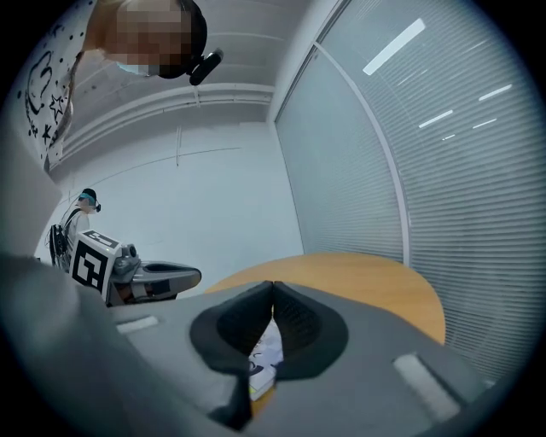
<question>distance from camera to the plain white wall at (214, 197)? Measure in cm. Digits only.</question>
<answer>153.1</answer>
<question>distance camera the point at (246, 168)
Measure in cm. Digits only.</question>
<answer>168.9</answer>
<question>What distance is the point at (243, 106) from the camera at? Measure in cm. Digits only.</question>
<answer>184.9</answer>
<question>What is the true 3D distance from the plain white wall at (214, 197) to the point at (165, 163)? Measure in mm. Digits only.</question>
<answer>927</answer>
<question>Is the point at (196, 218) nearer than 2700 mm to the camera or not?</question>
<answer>yes</answer>
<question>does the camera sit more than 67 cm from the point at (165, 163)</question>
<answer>yes</answer>
